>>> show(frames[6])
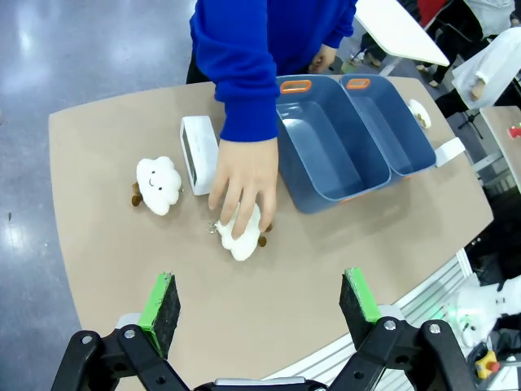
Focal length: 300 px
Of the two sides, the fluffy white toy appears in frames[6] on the left.
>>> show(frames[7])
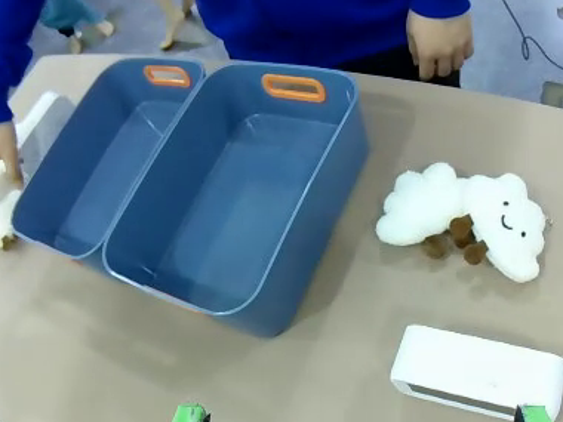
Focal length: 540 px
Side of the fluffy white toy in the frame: right.
